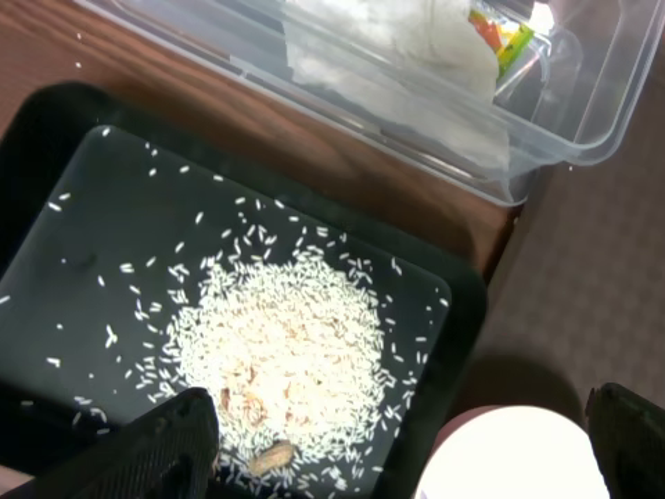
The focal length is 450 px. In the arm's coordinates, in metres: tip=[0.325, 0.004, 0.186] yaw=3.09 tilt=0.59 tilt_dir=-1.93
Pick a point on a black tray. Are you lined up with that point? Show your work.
Black tray: pixel (83, 146)
Going straight down, the gripper lands at: (336, 335)
Offset right in the image ≈ -0.154 m
Offset up in the image ≈ 0.112 m
Image right, in the arm's axes = (cos(yaw), sin(yaw)) = (cos(3.09), sin(3.09)) = (-0.999, 0.052)
Image up, in the arm's axes = (-sin(yaw), cos(yaw)) = (-0.052, -0.999)
Move = offset right × image right + offset up × image up = -0.154 × (-0.999, 0.052) + 0.112 × (-0.052, -0.999) = (0.148, -0.120) m
Target = tip + move = (0.325, 0.004) + (0.148, -0.120) = (0.473, -0.116) m
Distance to move = √(0.148² + (-0.120)²) = 0.191 m
Lined up (within 0.02 m)? 0.191 ≥ 0.02, so no
